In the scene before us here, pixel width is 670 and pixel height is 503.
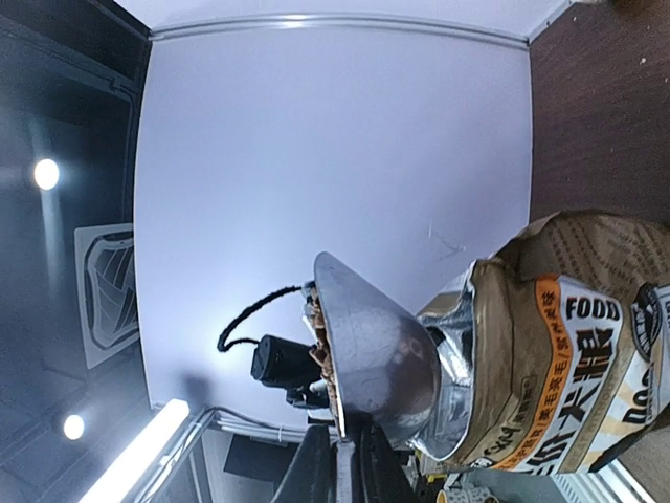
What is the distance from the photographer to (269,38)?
2.361 ft

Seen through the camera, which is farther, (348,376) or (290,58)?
(290,58)

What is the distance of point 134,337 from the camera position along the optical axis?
2.343 meters

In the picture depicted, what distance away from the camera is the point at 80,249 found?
70.56 inches

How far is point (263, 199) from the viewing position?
0.765 m

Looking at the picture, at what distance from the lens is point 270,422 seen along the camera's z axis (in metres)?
0.835

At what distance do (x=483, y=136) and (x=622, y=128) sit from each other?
14.29 inches

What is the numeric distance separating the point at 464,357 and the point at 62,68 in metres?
2.506

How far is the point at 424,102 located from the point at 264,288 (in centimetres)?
54.9

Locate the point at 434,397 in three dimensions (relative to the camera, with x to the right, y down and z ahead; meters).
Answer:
(0.030, 0.048, 0.105)

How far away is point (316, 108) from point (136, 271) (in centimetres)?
59.8

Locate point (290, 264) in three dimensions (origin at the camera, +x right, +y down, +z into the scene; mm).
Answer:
(-111, 34, 781)

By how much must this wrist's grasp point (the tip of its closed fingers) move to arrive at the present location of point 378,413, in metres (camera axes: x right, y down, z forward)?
(0.009, -0.008, 0.001)

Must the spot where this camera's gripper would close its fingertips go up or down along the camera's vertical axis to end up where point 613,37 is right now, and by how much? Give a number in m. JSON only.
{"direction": "up", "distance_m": 0.371}

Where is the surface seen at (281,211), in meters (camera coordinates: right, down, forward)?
(-0.130, -0.083, 0.766)

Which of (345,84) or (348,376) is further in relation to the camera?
(345,84)

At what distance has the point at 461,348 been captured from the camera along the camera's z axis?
29.6 cm

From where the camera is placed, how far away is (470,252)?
2.475 ft

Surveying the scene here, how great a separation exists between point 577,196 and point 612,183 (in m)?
0.098

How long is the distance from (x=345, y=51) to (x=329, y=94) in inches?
4.44

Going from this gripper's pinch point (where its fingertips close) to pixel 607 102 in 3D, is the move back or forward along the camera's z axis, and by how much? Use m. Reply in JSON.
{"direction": "forward", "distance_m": 0.307}

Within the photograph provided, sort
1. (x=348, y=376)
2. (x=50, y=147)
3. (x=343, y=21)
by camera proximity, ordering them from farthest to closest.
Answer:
(x=50, y=147)
(x=343, y=21)
(x=348, y=376)

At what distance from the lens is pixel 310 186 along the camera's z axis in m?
0.757

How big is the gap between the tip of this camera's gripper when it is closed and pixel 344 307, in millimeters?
40

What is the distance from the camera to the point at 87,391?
1.855 metres

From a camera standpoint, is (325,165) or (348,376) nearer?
(348,376)

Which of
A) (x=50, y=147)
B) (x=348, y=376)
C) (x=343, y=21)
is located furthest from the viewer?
(x=50, y=147)
